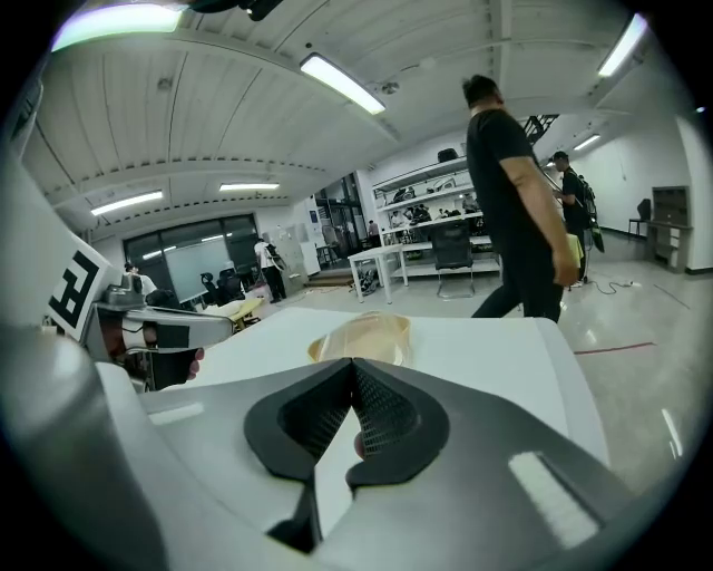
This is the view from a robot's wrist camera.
- Ranking the point at (470, 252) and the point at (437, 175) by distance from the camera, which comes out farther? Reply in plain English.
- It would be the point at (437, 175).
- Ranking the point at (481, 354) and the point at (373, 161) by distance from the camera, which comes out farther? Reply in plain English.
- It would be the point at (373, 161).
- Ranking the point at (449, 259) and the point at (380, 166) by distance from the camera, which comes out farther? Reply in plain English.
- It would be the point at (380, 166).
- Report the depth value at the point at (291, 180). [cm] Reply in plain English.
- 374 centimetres.
- How far off is the point at (291, 180) from the point at (437, 175)? [cm] Reply in plain English.
- The distance is about 335 centimetres.
- If you measured straight from the point at (449, 259) to the point at (481, 354) with a ruler, what would you get? [cm] Reply in plain English.
- Best guess: 205 centimetres.
